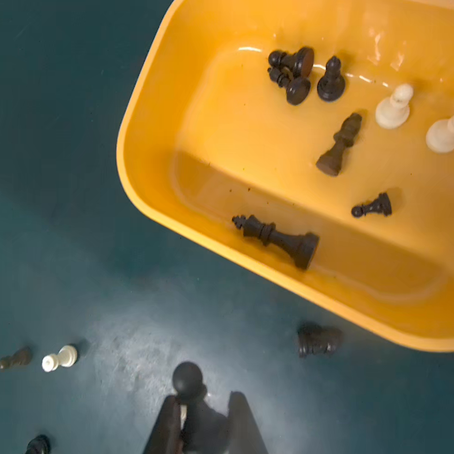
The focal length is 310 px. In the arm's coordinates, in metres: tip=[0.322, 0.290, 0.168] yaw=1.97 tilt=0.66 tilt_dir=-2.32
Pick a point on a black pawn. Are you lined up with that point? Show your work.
Black pawn: at (199, 427)
Spot straight below the gripper: (195, 416)
Gap right in the picture ≈ 0.004 m
Gap up in the picture ≈ 0.001 m
Picture right, in the arm's axes = (cos(yaw), sin(yaw)) = (cos(1.97), sin(1.97)) = (-0.389, 0.921)
Picture up, in the arm's axes = (-sin(yaw), cos(yaw)) = (-0.921, -0.389)
Move = gap right × picture right + gap up × picture up = 0.004 × (-0.389, 0.921) + 0.001 × (-0.921, -0.389) = (-0.002, 0.003) m
New position = tip + move = (0.322, 0.290) + (-0.002, 0.003) = (0.320, 0.293) m
Length of the move = √((-0.002)² + 0.003²) = 0.004 m
Lined up (within 0.02 m)? 0.004 < 0.02, so yes
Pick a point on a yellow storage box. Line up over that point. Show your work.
Yellow storage box: at (144, 197)
Spot straight below the gripper: (195, 416)
Gap right in the picture ≈ -0.066 m
Gap up in the picture ≈ 0.092 m
Picture right, in the arm's axes = (cos(yaw), sin(yaw)) = (cos(1.97), sin(1.97)) = (-0.389, 0.921)
Picture up, in the arm's axes = (-sin(yaw), cos(yaw)) = (-0.921, -0.389)
Move = gap right × picture right + gap up × picture up = -0.066 × (-0.389, 0.921) + 0.092 × (-0.921, -0.389) = (-0.059, -0.097) m
New position = tip + move = (0.322, 0.290) + (-0.059, -0.097) = (0.263, 0.193) m
Length of the move = √((-0.059)² + (-0.097)²) = 0.114 m
Already lined up (within 0.02 m)? 0.114 ≥ 0.02, so no
